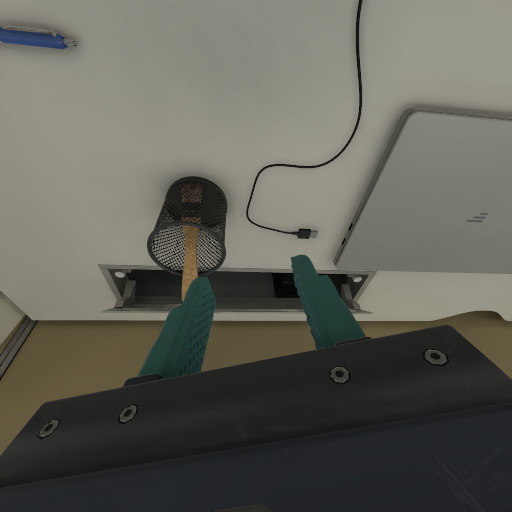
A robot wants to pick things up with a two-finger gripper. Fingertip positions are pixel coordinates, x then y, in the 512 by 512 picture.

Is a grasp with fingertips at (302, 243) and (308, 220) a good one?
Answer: Yes

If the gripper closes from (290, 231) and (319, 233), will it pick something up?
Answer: No

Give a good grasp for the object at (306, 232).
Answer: [[298, 242], [302, 222]]

